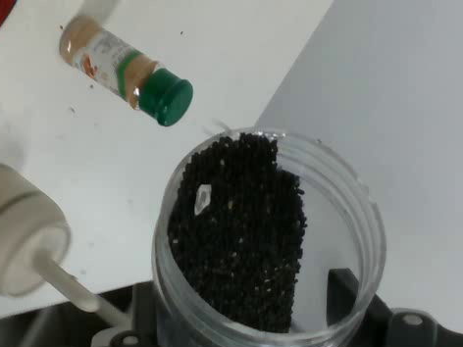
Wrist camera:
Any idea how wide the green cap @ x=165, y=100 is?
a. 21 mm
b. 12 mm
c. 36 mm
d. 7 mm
c.
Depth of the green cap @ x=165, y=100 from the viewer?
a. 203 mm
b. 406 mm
b.
